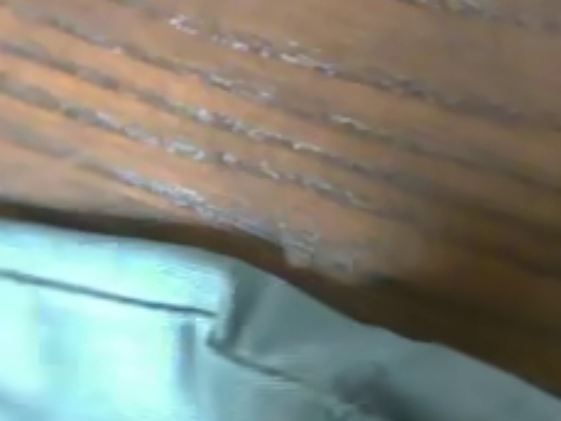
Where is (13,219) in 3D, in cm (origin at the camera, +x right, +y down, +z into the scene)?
(-3.5, 0.1, 11.0)

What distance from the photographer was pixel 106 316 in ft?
0.345

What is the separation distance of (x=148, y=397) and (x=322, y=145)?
0.040 m

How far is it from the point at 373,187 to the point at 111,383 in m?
0.043

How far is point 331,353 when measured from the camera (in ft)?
0.317

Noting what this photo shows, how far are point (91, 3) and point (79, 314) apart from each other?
4.1 cm

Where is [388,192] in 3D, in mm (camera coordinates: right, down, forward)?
(14, -2, 101)

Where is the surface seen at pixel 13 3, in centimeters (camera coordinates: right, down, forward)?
(-3.5, -2.8, 11.1)

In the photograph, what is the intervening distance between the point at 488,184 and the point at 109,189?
0.050 meters

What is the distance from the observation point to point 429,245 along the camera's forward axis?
100 mm

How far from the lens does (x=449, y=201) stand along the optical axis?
0.100 meters

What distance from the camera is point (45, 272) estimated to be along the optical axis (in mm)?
107

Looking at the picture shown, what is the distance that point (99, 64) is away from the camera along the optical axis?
108 millimetres

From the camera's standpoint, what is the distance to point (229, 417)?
99 millimetres

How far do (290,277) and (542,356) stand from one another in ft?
0.111

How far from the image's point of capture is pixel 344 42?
10.3 cm

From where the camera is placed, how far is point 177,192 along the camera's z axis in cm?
10.6
